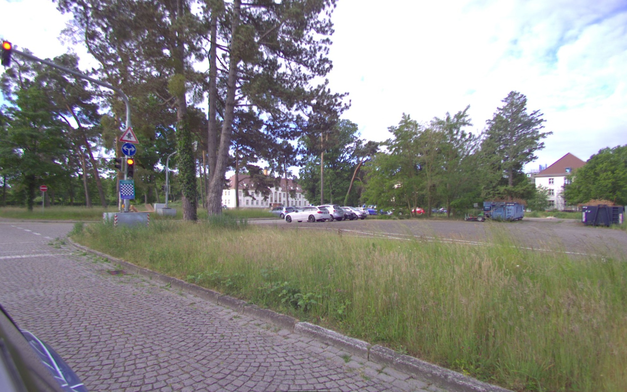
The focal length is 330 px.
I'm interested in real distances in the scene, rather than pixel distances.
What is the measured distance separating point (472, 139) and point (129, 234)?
28.7 metres

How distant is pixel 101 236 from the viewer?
11.3m

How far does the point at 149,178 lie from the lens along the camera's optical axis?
44.5 metres

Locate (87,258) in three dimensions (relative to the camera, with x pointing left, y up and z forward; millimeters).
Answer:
(6642, -1848, 9757)

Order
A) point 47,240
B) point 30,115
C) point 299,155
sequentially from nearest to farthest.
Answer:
point 47,240
point 299,155
point 30,115

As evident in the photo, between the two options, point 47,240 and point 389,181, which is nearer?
point 47,240

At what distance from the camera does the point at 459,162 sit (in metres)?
29.0

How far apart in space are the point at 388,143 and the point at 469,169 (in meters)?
8.32

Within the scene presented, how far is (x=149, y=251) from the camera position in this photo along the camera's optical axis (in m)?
8.78

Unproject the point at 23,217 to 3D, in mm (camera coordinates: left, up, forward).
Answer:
(29228, -2246, 33408)

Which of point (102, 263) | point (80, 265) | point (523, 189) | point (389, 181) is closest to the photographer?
point (80, 265)

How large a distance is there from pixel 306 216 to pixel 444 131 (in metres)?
14.5

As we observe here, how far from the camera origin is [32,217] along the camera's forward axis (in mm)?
32516

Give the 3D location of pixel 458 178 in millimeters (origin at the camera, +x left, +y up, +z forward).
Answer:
(-12670, 1348, 27450)

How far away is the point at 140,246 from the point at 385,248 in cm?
715

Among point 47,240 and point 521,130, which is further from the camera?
point 521,130

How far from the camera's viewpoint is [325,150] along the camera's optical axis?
71.0 feet

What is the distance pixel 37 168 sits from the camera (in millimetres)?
33802

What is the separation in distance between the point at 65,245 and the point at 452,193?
93.8 feet

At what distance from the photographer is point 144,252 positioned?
9253mm

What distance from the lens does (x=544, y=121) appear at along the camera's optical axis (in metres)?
76.0

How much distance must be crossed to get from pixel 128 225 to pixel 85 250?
1497mm

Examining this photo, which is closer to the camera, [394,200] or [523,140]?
[394,200]
